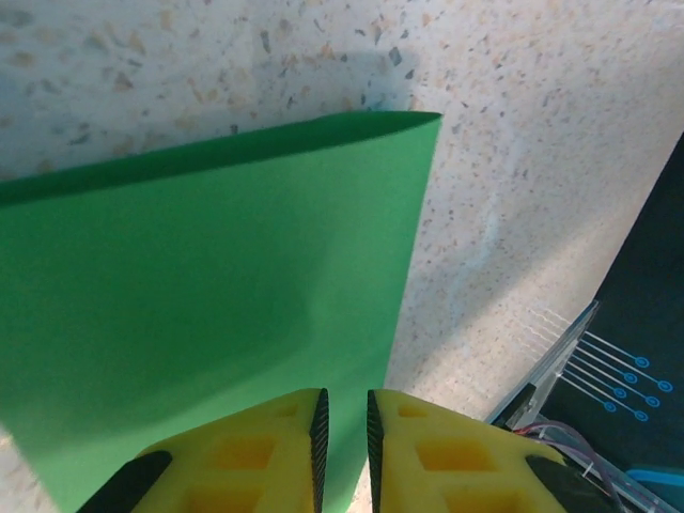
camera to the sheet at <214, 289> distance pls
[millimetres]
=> Approx. 83 mm
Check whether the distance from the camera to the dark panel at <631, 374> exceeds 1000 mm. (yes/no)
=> No
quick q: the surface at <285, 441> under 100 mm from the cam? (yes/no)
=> Yes
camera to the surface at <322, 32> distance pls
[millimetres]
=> Approx. 79 mm
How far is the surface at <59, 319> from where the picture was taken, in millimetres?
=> Approx. 64 mm
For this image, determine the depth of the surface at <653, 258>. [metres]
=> Approx. 0.560 m
